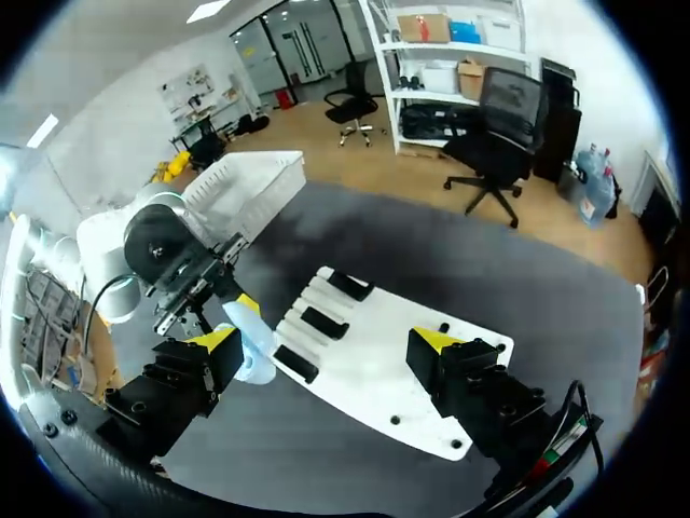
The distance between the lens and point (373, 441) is 0.18 m.
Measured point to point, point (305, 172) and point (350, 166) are 0.43 m apart.
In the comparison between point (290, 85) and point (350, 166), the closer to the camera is point (350, 166).
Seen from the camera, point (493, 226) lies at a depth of 0.31 m.
